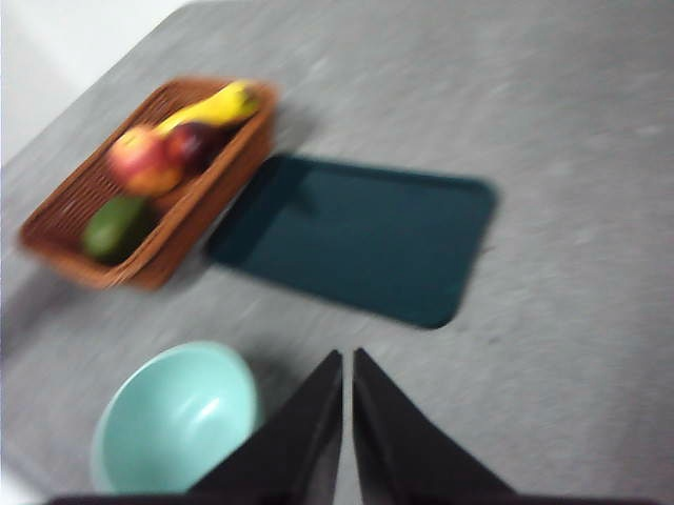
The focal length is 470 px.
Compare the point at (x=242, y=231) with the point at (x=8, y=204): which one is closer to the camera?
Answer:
point at (x=242, y=231)
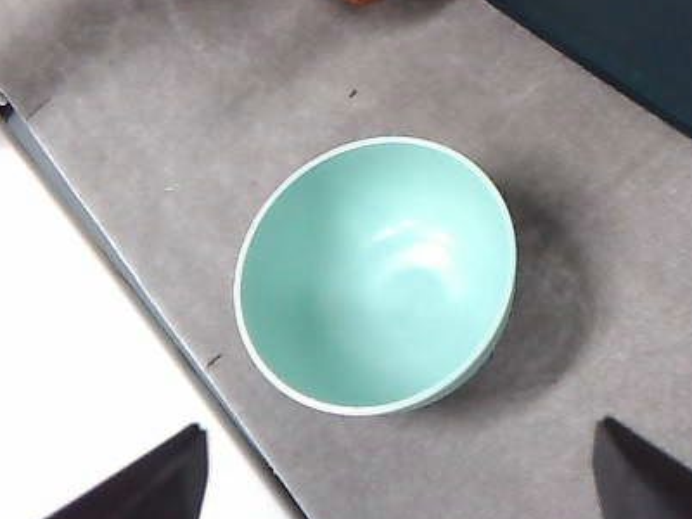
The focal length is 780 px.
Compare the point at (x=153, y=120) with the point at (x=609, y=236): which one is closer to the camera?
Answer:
point at (x=609, y=236)
